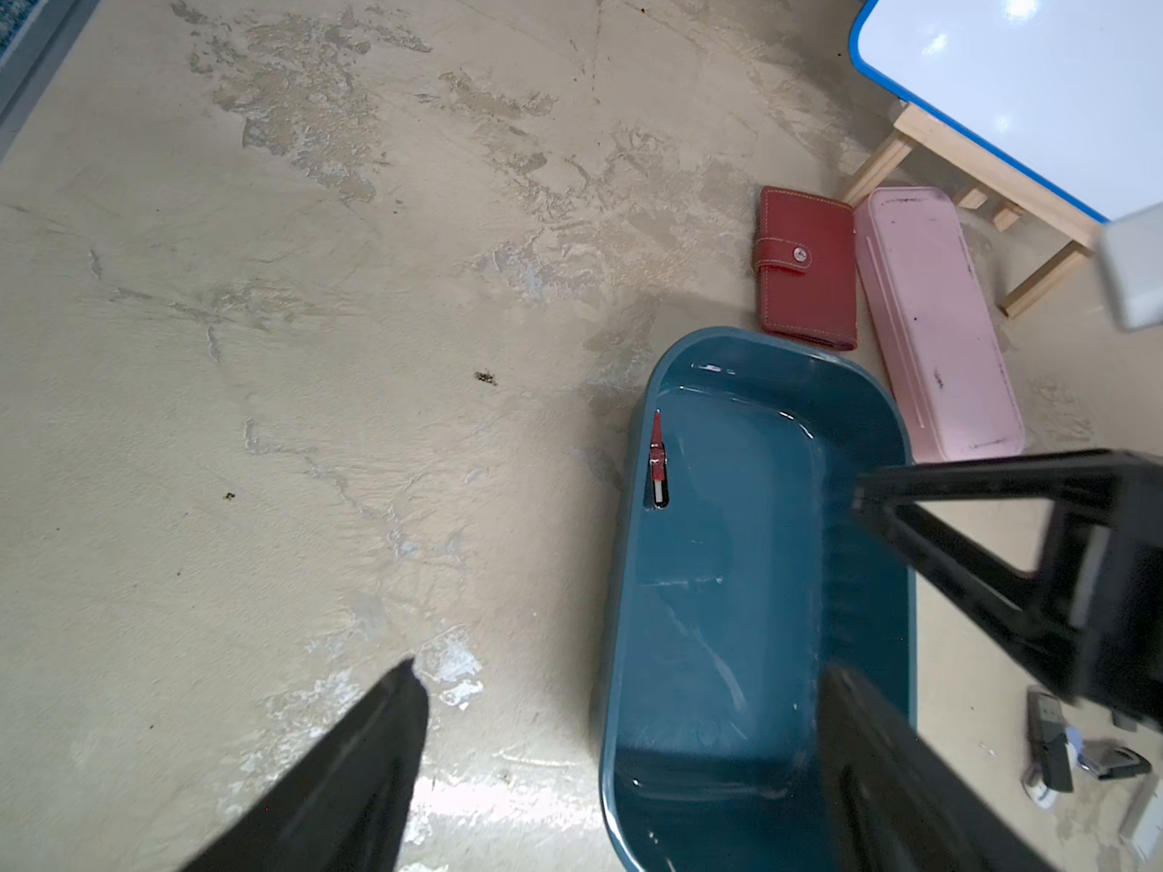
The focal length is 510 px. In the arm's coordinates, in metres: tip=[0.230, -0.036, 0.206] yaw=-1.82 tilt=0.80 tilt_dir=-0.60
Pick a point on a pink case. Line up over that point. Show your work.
Pink case: at (916, 267)
Where the gripper would land: (513, 604)
Error right in the image: about 0.274 m
Error up in the image: about 0.212 m
Image right, in the arm's axes = (cos(yaw), sin(yaw)) = (cos(-1.82), sin(-1.82)) = (-0.247, -0.969)
Image up, in the arm's axes = (-sin(yaw), cos(yaw)) = (0.969, -0.247)
Move = error right * image right + error up * image up = 0.274 * (-0.247, -0.969) + 0.212 * (0.969, -0.247) = (0.138, -0.318) m
Target = tip + move = (0.230, -0.036) + (0.138, -0.318) = (0.368, -0.354) m
Distance to move = sqrt(0.138^2 + (-0.318)^2) = 0.347 m
Already lined up (within 0.02 m)? 0.347 >= 0.02, so no
